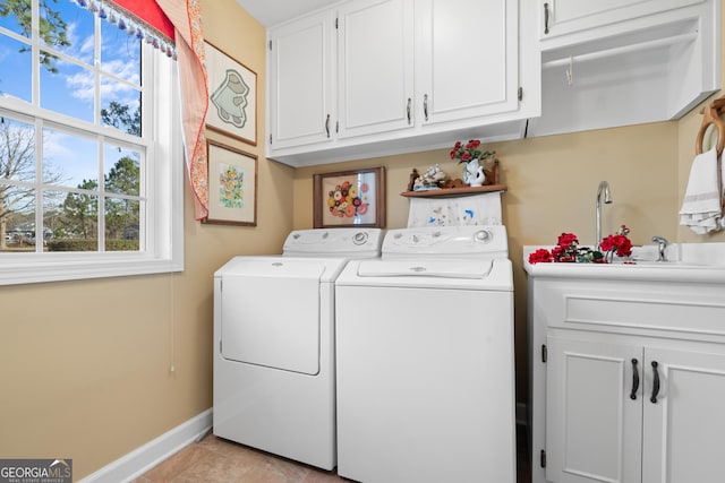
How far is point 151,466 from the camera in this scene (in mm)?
1566

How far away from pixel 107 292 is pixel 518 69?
219cm

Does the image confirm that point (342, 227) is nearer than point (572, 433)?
No

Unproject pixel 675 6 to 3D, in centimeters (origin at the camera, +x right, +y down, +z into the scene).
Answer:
(129, -97, 133)

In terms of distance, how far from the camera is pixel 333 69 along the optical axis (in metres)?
2.04

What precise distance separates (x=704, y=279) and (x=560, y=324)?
0.45 m

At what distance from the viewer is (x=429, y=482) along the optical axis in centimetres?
132

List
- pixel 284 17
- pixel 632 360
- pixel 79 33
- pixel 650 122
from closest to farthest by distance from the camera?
pixel 632 360, pixel 79 33, pixel 650 122, pixel 284 17

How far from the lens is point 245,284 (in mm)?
1691

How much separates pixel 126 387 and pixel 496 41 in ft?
8.04

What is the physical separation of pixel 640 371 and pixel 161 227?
220 centimetres

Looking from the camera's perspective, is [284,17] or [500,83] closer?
[500,83]

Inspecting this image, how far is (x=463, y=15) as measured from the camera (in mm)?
1702

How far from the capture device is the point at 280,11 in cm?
212

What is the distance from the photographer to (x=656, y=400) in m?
1.15

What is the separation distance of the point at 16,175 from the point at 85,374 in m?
0.83

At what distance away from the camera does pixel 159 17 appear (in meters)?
1.53

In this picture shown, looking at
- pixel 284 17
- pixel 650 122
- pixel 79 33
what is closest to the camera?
pixel 79 33

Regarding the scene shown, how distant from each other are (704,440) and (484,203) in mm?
1341

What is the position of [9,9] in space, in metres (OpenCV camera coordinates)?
(-1.32, -0.87, 1.22)

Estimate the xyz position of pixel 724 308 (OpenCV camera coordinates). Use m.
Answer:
(1.19, 0.22, 1.07)

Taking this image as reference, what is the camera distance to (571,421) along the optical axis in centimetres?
126
